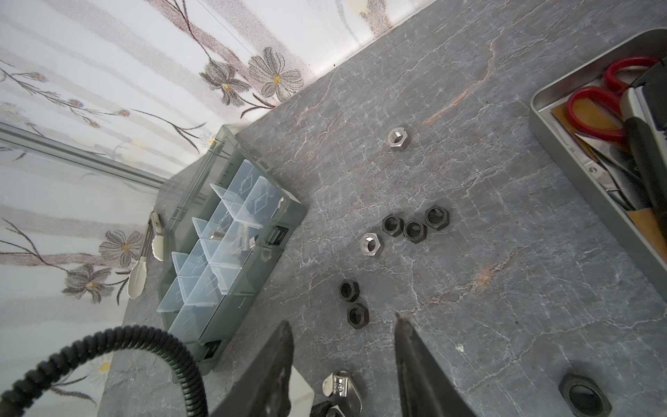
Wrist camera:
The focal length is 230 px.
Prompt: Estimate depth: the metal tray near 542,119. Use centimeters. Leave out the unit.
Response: 18.5

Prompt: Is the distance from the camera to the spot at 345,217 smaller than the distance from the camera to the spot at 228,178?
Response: yes

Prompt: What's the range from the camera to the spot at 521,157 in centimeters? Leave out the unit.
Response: 21.3

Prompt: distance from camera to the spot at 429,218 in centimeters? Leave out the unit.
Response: 23.5

